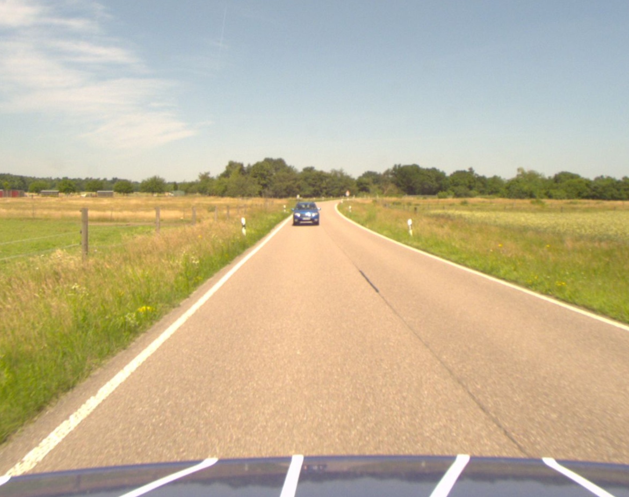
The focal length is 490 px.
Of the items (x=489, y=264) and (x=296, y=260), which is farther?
(x=296, y=260)

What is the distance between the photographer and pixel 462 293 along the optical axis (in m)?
9.50

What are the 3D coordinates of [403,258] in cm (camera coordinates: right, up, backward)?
(277, -28, -1554)

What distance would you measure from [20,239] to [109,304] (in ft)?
49.2

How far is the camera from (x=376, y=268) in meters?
12.7

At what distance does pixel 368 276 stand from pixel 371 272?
70 cm

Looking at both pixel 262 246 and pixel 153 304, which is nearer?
pixel 153 304

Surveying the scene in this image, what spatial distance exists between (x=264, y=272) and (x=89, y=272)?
4070mm

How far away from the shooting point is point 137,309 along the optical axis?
7.23 meters

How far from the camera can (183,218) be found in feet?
125

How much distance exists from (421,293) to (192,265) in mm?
4632

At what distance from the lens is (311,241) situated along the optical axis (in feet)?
70.2

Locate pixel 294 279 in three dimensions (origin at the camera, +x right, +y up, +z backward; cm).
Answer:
(-46, -66, -1082)

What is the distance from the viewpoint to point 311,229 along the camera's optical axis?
99.1ft

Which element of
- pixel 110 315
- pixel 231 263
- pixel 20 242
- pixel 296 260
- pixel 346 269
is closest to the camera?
pixel 110 315

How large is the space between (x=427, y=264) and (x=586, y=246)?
7.25 metres

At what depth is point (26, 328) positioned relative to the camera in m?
6.11

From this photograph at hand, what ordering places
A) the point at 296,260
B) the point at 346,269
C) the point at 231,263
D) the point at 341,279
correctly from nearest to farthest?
1. the point at 341,279
2. the point at 346,269
3. the point at 231,263
4. the point at 296,260

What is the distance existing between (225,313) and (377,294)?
2.98 m

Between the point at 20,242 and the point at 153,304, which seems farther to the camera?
the point at 20,242

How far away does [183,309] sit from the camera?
26.3 feet

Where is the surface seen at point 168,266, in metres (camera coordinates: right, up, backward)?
(-3.20, -0.38, -10.59)

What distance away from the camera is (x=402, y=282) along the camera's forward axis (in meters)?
10.7
